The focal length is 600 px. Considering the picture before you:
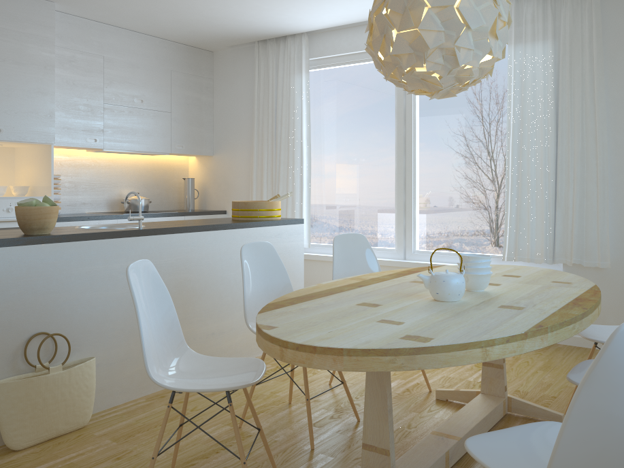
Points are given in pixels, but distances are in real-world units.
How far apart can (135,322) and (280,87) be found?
3.26 meters

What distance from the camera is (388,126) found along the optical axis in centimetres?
546

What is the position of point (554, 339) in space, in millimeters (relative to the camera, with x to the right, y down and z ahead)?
(811, 352, 2027)

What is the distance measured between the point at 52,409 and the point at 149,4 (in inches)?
132

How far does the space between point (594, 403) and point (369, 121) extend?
176 inches

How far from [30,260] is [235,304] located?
1.49 metres

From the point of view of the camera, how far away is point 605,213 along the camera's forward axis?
4.31 meters

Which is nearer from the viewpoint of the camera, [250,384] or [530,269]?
[250,384]

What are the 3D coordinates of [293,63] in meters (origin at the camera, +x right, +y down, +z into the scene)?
(-0.18, -1.68, 5.85)

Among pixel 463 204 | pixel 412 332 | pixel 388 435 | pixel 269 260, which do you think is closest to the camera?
pixel 412 332

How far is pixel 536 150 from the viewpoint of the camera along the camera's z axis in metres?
4.54

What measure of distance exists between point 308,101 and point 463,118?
1567 millimetres

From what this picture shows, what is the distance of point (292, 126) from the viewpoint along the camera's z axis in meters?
5.88

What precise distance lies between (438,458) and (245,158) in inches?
174

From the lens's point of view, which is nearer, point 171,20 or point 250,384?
point 250,384

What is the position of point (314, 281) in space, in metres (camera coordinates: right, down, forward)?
(0.03, 0.47, 5.94)

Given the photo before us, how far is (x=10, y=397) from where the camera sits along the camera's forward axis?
2754 millimetres

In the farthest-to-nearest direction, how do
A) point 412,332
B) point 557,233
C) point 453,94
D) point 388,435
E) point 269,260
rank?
point 557,233, point 269,260, point 453,94, point 388,435, point 412,332

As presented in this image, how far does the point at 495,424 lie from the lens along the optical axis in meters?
3.08

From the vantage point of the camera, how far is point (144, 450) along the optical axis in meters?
2.80

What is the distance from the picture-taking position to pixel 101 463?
105 inches

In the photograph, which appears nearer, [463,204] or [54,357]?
[54,357]

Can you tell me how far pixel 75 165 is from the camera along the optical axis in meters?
5.71
